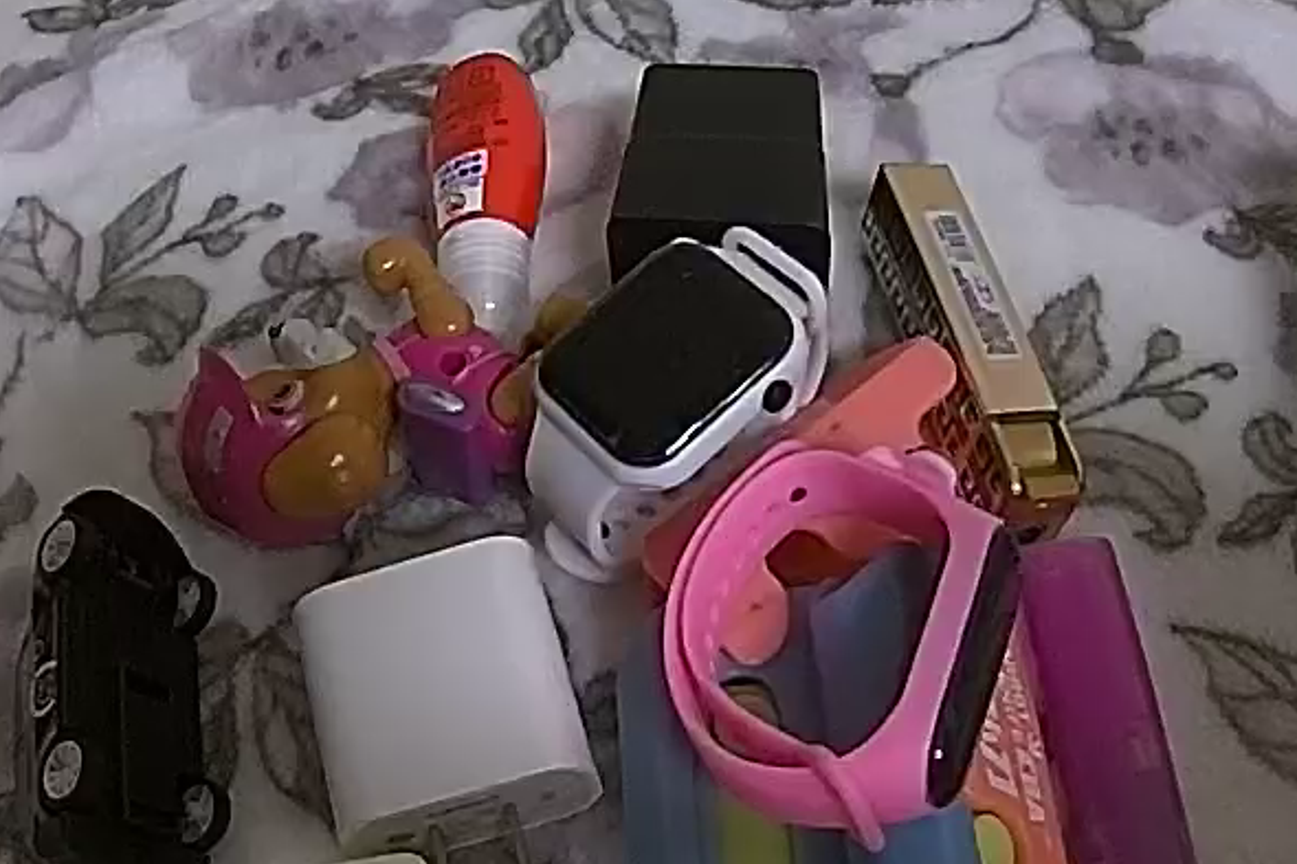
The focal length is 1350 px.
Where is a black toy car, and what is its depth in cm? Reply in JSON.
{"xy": [130, 805], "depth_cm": 21.5}
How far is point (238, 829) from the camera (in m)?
0.234
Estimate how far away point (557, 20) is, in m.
0.315
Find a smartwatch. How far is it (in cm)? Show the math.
Pixel: (691, 359)
Opposite edges: (536, 499), (796, 265)
Size in pixels = √((796 - 536)² + (499 - 265)²) = 350 px
Physical size ≈ 5.8 cm
Distance = focal length · physical size / size in pixels = 1350 · 5.8 / 350 = 22.4 cm
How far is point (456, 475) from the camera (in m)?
0.245
